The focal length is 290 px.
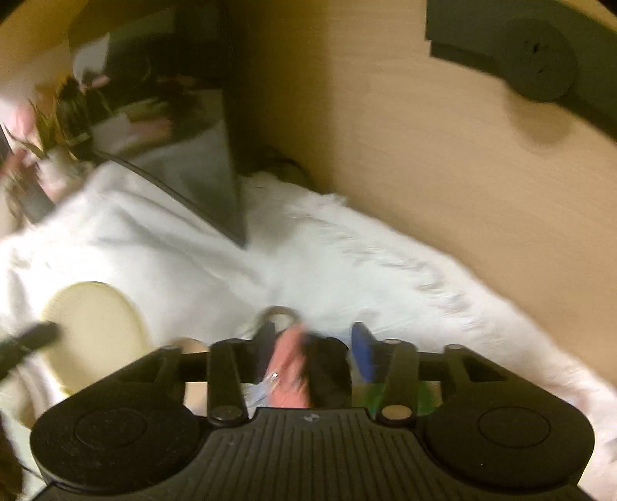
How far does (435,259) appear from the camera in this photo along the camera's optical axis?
27.8 cm

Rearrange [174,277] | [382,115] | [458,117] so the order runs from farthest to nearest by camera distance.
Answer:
[174,277]
[382,115]
[458,117]

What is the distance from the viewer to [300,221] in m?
0.346

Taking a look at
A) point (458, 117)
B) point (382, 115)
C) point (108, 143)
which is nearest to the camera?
point (458, 117)

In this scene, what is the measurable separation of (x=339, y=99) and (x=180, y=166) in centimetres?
21.0

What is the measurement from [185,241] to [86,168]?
0.696 m

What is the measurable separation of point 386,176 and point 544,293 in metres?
0.216

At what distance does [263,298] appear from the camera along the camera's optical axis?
368 millimetres

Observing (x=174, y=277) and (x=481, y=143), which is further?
(x=174, y=277)

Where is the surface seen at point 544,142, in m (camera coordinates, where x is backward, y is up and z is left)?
(-0.156, 0.095, -0.181)

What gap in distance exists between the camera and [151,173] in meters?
0.419

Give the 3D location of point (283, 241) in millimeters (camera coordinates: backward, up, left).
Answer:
(-365, 28, 38)

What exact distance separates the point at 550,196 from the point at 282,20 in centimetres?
32.1

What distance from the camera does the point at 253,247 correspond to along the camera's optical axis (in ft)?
1.249

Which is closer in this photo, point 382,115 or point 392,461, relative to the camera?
point 392,461

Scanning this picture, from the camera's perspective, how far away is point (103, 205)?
46.4 centimetres

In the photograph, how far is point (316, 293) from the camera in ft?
1.131

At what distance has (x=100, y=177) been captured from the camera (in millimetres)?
545

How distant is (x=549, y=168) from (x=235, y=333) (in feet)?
1.248

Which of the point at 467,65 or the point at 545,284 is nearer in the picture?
the point at 467,65

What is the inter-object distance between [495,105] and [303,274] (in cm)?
27.9

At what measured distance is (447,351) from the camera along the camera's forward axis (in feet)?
0.276

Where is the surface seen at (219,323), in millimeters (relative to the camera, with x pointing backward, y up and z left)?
(-350, -77, 120)
